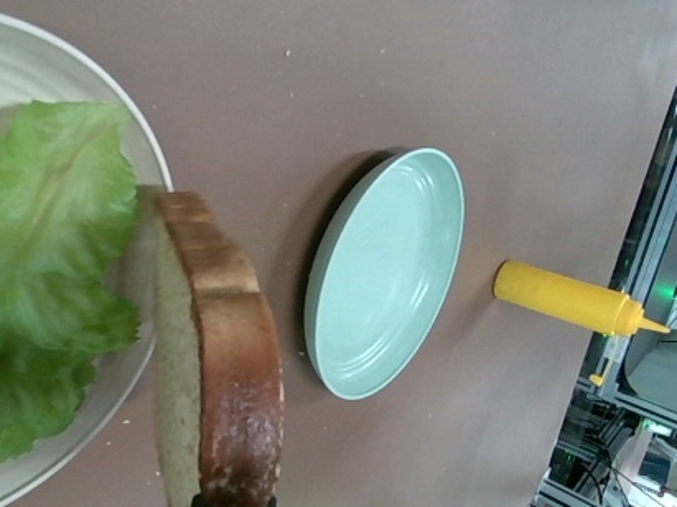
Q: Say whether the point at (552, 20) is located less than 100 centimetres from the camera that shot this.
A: yep
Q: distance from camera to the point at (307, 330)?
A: about 45 centimetres
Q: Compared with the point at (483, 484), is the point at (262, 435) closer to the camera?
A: yep
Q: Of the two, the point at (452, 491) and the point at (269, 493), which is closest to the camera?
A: the point at (269, 493)
